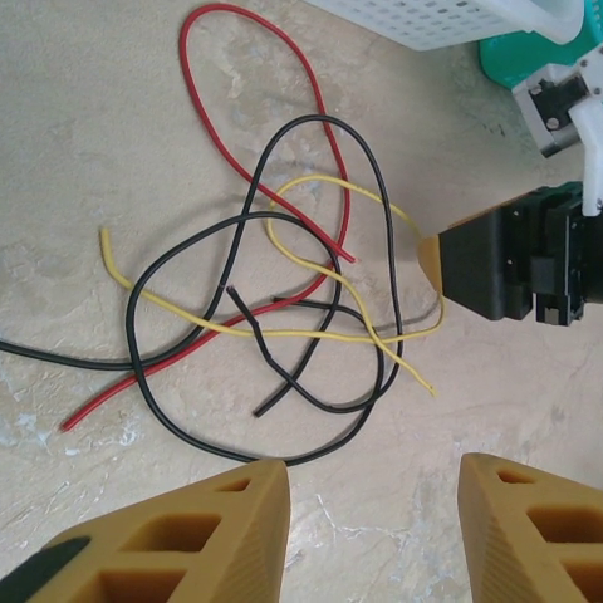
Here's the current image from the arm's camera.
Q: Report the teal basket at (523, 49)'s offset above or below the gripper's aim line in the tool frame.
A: up 8.0 cm
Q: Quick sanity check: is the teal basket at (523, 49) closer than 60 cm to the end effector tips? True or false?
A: true
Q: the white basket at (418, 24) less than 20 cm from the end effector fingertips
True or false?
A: false
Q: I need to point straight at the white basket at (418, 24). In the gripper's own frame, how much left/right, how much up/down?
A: right 3.0 cm, then up 9.2 cm
